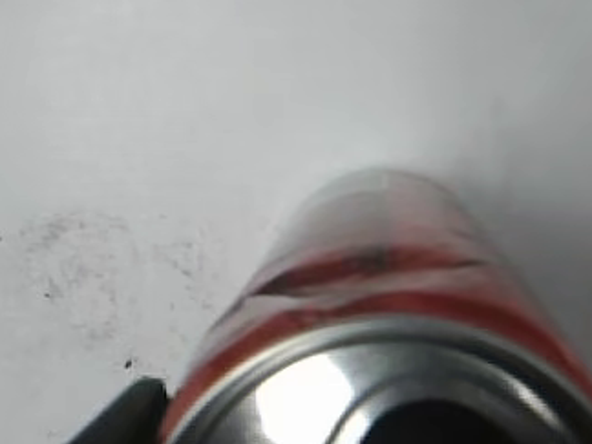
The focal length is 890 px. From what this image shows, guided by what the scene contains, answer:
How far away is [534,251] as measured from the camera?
0.23 m

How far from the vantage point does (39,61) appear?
0.744 feet

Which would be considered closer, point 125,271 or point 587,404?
point 587,404

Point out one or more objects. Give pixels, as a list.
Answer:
- cola (366, 251)

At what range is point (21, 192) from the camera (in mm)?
232

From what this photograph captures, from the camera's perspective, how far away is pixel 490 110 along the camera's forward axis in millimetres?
222

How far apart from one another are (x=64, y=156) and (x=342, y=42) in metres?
0.07

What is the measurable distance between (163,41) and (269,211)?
4.8 centimetres

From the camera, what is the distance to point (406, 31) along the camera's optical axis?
0.724 ft

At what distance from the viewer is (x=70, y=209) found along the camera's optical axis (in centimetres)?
23.2

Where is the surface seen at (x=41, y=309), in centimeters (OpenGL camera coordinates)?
(-6.4, -2.2, -23.6)

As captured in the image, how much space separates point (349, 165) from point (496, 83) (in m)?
0.04

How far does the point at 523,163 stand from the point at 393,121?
3.5 cm

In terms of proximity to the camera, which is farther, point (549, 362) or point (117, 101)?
point (117, 101)

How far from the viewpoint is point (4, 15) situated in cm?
22.6

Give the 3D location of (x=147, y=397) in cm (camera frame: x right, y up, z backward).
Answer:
(-1.9, -2.2, -11.5)

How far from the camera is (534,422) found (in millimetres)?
86
